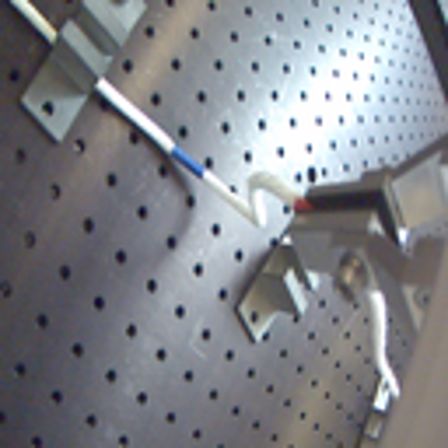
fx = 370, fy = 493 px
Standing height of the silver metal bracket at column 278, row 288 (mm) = 28
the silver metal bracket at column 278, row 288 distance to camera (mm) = 265
